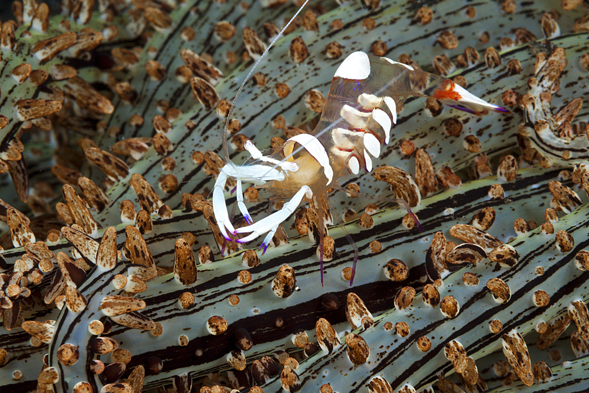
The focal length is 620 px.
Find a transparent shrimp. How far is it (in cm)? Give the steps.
Pixel: (338, 139)
Opposite edges: (220, 224), (437, 75)
Size in pixels = √((437 - 220)² + (224 - 75)²) = 263 px
Physical size ≈ 2.0 cm
Depth = focal length × physical size / size in pixels = 620 × 2.0 / 263 = 4.7 cm
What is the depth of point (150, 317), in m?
0.043
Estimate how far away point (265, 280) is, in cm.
4.5
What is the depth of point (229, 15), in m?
0.062
